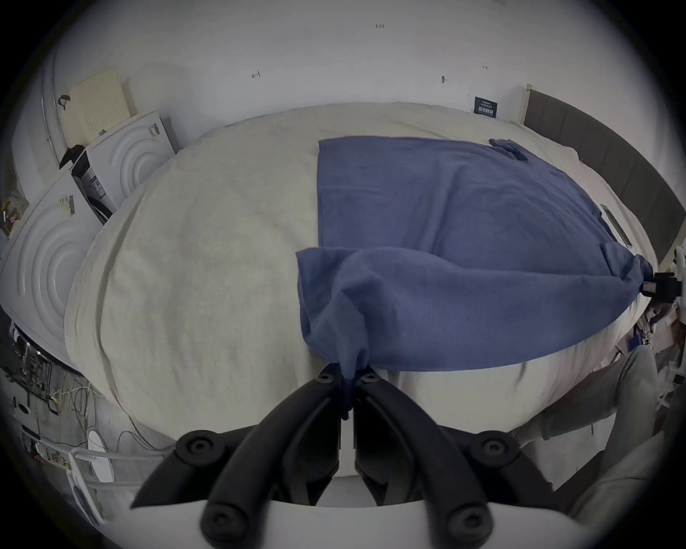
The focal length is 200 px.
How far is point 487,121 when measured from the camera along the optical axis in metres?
0.592

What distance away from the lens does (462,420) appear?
11.0cm

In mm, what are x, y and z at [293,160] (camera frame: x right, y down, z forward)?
(-84, -194, 303)

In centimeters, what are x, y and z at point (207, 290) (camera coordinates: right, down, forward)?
(-13.0, 1.5, 16.5)

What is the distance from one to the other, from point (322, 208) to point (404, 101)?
1.072 metres

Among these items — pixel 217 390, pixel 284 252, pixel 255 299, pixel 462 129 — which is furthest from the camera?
pixel 462 129

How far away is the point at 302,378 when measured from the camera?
0.122 meters

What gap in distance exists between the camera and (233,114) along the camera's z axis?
2.606 feet

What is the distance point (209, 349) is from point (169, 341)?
5.2 centimetres

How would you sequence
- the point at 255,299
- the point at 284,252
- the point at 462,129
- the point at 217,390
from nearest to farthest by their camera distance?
the point at 217,390, the point at 255,299, the point at 284,252, the point at 462,129

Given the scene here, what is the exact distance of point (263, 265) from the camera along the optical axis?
17.6cm

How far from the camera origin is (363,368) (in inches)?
3.92

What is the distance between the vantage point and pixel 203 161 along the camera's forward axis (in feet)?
1.317

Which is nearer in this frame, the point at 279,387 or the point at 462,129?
the point at 279,387

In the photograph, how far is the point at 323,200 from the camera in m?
0.224

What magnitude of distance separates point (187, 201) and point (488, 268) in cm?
44.4

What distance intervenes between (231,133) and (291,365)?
2.741 feet

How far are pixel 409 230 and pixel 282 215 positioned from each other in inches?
5.41

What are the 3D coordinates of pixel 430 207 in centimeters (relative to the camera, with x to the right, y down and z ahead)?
(9.5, -7.4, 20.3)

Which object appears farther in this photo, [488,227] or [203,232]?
[203,232]

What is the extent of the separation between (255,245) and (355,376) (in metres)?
0.159

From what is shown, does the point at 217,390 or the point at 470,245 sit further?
the point at 470,245

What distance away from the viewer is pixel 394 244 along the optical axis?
6.91 inches
